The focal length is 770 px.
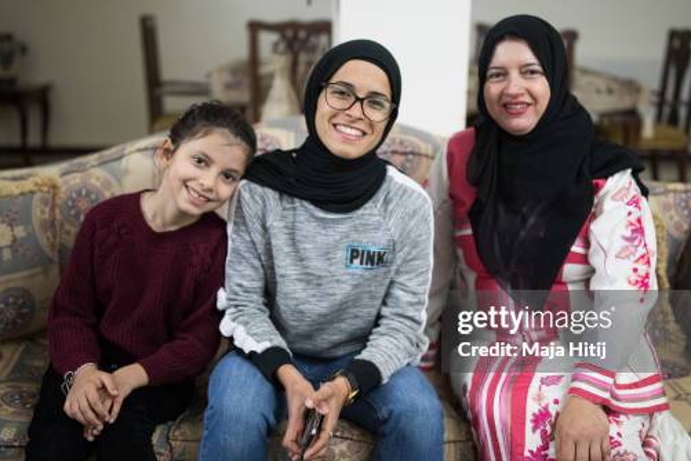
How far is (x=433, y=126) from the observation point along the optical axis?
85.8 inches

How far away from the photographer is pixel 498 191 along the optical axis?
1595mm

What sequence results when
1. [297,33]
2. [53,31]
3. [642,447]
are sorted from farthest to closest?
[53,31], [297,33], [642,447]

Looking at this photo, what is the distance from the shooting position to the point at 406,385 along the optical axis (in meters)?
1.43

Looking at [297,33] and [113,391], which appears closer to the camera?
[113,391]

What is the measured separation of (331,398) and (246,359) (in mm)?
216

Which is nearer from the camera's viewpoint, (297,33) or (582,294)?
(582,294)

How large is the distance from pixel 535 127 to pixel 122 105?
459cm

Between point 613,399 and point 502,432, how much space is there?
0.22 meters

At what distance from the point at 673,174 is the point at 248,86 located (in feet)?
10.4

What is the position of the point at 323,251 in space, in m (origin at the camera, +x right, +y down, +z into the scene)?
(-0.04, 0.04, 1.46)

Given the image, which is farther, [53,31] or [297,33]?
[53,31]

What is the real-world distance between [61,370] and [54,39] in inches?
181

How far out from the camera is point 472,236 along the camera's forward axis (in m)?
1.62

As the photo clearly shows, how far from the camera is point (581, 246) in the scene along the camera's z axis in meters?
1.54

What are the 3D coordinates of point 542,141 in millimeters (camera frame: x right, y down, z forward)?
(399, -180, 1543)

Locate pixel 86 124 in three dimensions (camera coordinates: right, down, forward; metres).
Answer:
(-1.89, -0.77, 5.66)

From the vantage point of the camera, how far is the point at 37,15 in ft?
17.9

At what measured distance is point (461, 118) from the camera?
2.20m

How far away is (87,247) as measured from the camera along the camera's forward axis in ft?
5.09

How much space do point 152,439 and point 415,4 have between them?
132 cm

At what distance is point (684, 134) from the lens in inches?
171

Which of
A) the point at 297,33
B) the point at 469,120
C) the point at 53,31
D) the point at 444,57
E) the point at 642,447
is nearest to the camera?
the point at 642,447
